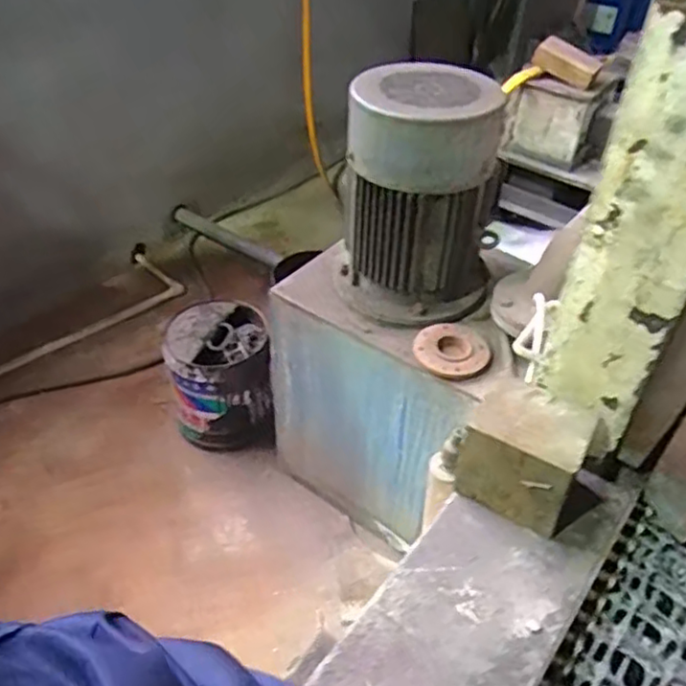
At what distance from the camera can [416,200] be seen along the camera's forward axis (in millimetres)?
1045

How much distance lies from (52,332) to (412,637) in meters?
2.151

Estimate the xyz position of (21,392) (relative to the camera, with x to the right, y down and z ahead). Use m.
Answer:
(-0.962, 0.148, 2.008)

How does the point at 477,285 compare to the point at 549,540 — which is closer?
the point at 549,540

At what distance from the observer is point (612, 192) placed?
482mm

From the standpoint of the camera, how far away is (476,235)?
1.180 meters

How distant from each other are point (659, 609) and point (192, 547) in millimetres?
1226

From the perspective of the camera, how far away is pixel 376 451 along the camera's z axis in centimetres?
145.0

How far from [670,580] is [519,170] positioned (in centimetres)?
124.4

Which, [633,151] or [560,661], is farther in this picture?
[560,661]

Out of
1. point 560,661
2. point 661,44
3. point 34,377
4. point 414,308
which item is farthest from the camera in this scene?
point 34,377

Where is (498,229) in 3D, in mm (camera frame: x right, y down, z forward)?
(431, -314, 1857)

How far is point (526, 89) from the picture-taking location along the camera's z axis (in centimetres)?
154.4

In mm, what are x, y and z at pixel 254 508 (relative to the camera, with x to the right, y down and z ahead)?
(-230, 429, 1740)

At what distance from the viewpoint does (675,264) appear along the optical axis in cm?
48.8

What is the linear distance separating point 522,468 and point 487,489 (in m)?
0.048

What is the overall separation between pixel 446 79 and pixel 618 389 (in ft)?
2.169

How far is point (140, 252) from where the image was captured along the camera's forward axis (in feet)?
7.715

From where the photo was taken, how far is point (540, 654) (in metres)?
0.521

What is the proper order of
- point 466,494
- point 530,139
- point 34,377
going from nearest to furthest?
point 466,494, point 530,139, point 34,377

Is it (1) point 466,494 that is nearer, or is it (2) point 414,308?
(1) point 466,494

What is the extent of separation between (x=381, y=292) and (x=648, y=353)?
2.457ft

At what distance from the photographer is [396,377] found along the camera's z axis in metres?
1.252
